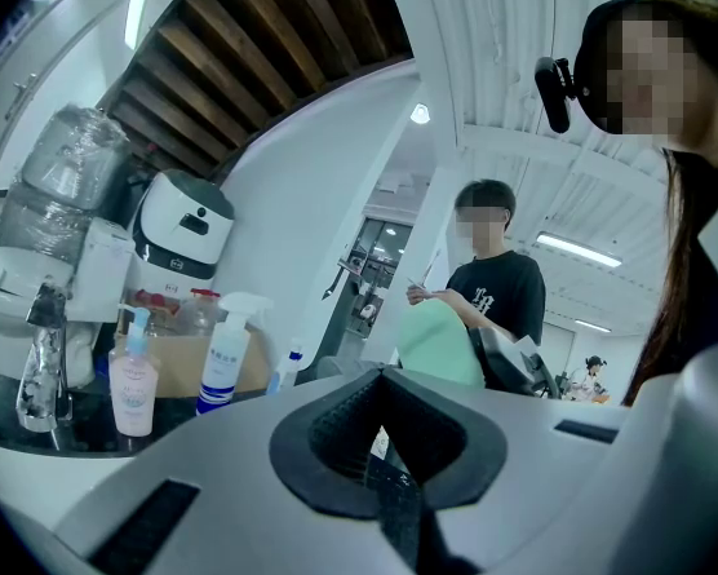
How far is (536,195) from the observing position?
1517 mm

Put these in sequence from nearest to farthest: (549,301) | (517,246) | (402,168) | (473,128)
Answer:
(473,128) < (517,246) < (549,301) < (402,168)

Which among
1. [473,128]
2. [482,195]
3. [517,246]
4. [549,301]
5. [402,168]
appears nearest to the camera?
[482,195]

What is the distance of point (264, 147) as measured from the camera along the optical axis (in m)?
1.537

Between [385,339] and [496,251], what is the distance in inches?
41.34

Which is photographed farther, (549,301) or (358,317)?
(358,317)

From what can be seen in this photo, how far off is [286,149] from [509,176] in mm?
2196

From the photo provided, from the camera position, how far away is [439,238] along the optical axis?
1.537 m

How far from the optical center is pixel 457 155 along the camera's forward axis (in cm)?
143.7

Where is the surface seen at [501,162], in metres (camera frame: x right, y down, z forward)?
(1.415, -1.252, 1.428)

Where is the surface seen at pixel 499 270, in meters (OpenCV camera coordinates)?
(0.513, -0.057, 0.611)

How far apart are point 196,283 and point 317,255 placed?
78.4cm

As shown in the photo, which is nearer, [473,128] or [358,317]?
[473,128]

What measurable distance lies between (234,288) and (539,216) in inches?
124.89

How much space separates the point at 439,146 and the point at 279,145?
1412 millimetres

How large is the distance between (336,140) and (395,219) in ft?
15.113

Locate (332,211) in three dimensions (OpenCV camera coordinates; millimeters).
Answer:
(-131, -364, 893)

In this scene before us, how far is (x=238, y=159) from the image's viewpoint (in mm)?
1778

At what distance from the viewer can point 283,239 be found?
992 millimetres

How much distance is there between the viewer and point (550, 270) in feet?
8.263

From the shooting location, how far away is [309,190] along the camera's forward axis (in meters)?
1.009

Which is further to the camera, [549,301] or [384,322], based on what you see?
[549,301]

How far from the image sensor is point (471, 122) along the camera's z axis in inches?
48.13
